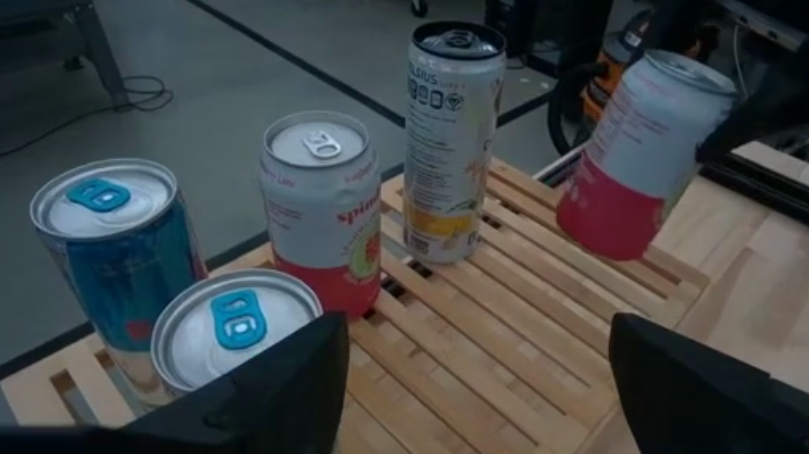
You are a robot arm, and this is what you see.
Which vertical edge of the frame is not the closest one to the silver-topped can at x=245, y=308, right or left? Right.
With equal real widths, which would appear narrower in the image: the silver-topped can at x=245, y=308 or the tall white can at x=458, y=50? The tall white can.
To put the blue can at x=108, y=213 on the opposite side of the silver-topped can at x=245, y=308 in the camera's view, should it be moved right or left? Right.
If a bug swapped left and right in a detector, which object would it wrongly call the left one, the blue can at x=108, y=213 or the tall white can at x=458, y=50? The tall white can.
